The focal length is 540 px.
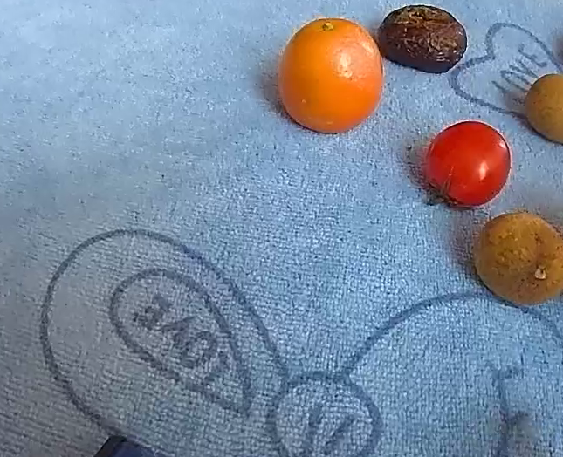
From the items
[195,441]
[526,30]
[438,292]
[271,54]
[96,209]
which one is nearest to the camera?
[195,441]

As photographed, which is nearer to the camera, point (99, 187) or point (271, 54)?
point (99, 187)

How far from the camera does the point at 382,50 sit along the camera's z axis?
224 millimetres

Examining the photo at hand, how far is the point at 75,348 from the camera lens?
134 mm

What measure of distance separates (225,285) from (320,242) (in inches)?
1.21

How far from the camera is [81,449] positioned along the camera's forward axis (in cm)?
11.5

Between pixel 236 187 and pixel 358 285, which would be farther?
pixel 236 187

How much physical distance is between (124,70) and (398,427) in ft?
0.572

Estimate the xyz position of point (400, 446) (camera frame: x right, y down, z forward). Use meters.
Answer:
(0.027, 0.051, 0.116)

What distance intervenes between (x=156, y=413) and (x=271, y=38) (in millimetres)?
171

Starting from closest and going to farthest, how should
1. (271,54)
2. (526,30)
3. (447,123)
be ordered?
1. (447,123)
2. (271,54)
3. (526,30)

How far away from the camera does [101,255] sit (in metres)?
0.155

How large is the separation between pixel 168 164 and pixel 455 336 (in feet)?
0.356

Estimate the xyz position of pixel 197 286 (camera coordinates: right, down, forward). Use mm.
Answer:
(-24, 16, 149)

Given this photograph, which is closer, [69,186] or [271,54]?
[69,186]

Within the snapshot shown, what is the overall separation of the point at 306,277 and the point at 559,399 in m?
0.078

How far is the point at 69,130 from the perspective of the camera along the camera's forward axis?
187 millimetres

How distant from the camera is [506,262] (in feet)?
0.439

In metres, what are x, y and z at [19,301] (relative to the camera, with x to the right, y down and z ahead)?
(-0.077, 0.019, 0.142)

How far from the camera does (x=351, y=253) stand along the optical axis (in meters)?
0.154

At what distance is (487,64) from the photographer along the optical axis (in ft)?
0.739

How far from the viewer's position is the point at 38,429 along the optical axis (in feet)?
0.386

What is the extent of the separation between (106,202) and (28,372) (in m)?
0.062
